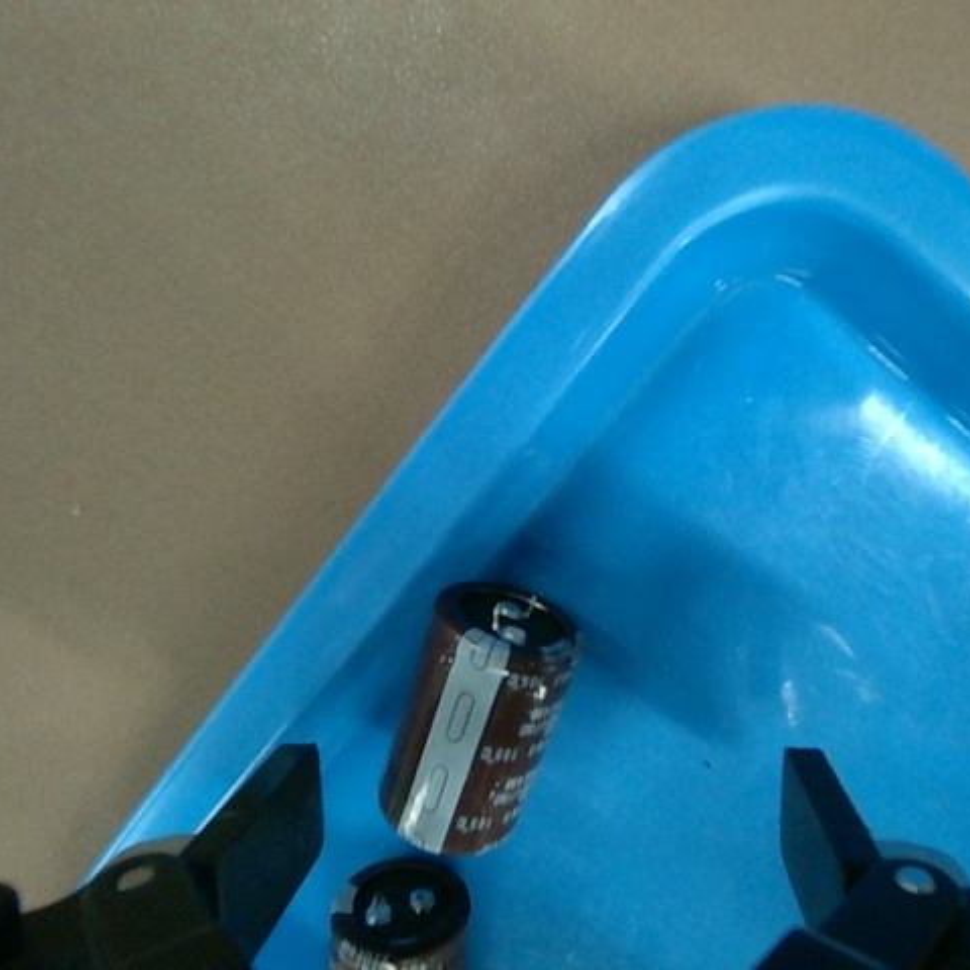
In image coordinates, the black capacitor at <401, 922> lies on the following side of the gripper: left.
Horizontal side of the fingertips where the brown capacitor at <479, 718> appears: left
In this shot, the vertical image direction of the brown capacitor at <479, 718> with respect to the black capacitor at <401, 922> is up.
